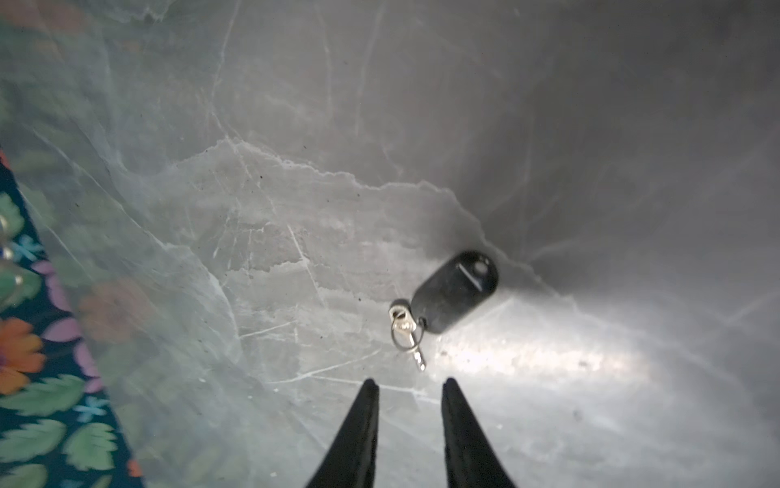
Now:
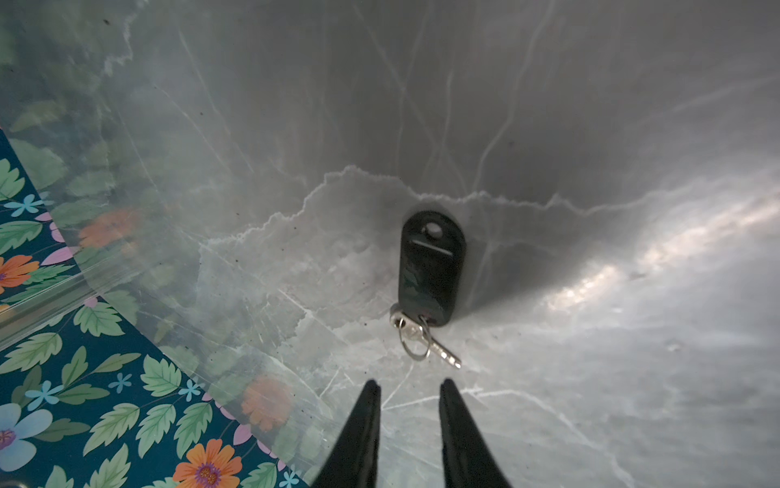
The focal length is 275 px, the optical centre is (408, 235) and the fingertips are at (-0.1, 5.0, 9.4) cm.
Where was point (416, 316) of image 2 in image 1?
[418, 317]
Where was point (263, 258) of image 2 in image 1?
[297, 193]
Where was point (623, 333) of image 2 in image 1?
[554, 396]
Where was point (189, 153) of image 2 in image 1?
[300, 74]
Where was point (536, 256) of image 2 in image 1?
[534, 322]
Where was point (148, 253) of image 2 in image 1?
[134, 98]
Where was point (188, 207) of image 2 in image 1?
[247, 104]
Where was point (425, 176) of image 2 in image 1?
[500, 234]
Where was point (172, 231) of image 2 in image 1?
[198, 104]
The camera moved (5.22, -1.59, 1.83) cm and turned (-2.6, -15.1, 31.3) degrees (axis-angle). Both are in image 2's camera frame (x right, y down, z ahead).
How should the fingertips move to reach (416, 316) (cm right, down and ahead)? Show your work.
Same point in image 1: (418, 317)
Lens distortion: small
Corrected for the turn = (418, 317) rotated by (2.6, 15.1, -31.3) degrees = (530, 271)
Shift in x = 530 − 416 = 114 px
Pixels from centre = 530 − 408 = 122 px
Depth = (focal length × move right − pixels from centre × move ahead) / shift = (275 × 5.22 − 122 × 1.83) / 114 = (1435.5 − 223.26) / 114 = 1212.24 / 114 = 10.6 cm
Right of the camera ≈ 0.3 cm
Down from the camera ≈ 2.9 cm
From the fingertips = (right, down, depth) − fingertips = (0.3, 2.9, 10.6) − (-0.1, 5.0, 9.4) = (0.4, -2.1, 1.2) cm
Between the fingers? no
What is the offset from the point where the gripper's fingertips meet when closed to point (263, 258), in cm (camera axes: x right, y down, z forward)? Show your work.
Same point in image 1: (297, 193)
Lens distortion: small
Corrected for the turn = (297, 193) rotated by (2.6, 15.1, -31.3) degrees = (363, 225)
Shift in x = 363 − 263 = 100 px
Pixels from centre = 363 − 408 = -45 px
Depth = (focal length × move right − pixels from centre × move ahead) / shift = (275 × 5.22 − (-45) × 1.83) / 100 = (1435.5 − (-82.35)) / 100 = 1517.85 / 100 = 15.2 cm
Right of the camera = (x − centre x) × depth / focal length = (263 − 408) × 15.2 / 275 = -8.0 cm
Down from the camera = (y − centre y) × depth / focal length = (258 − 235) × 15.2 / 275 = 1.3 cm
From the fingertips = (right, down, depth) − fingertips = (-8.0, 1.3, 15.2) − (-0.1, 5.0, 9.4) = (-7.9, -3.7, 5.8) cm
Between the fingers? no
